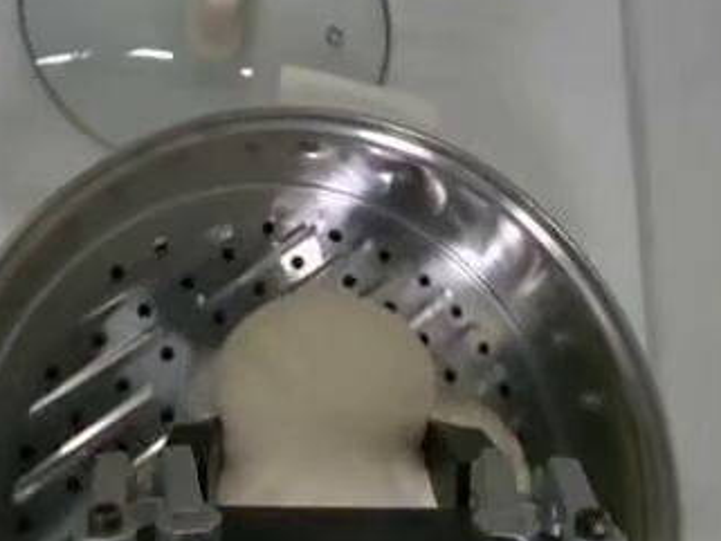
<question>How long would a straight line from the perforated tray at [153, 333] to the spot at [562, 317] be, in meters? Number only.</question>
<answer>0.186</answer>
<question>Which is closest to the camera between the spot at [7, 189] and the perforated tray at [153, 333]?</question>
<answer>perforated tray at [153, 333]</answer>
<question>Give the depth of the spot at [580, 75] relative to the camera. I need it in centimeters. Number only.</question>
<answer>65.3</answer>
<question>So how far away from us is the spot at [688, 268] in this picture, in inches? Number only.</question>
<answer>23.0</answer>
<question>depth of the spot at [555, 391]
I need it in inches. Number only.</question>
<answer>13.7</answer>
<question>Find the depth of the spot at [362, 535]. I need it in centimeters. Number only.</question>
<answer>15.6</answer>
